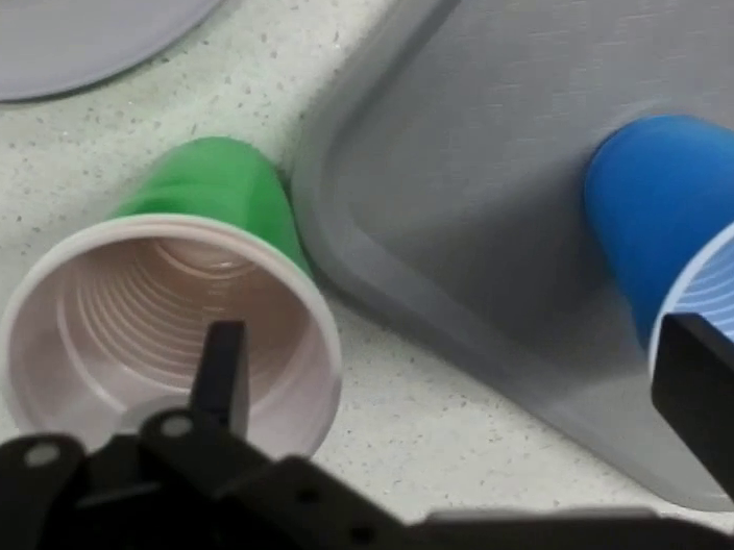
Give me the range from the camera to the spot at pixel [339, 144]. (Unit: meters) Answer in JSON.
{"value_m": 0.309}
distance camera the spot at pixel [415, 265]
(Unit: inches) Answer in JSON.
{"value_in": 13.3}
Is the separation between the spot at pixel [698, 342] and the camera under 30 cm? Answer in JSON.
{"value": true}
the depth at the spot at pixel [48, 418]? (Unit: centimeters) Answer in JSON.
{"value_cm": 21.0}
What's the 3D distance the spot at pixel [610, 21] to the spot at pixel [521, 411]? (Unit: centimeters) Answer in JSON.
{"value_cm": 18.4}
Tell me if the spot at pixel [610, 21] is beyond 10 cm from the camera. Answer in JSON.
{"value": true}
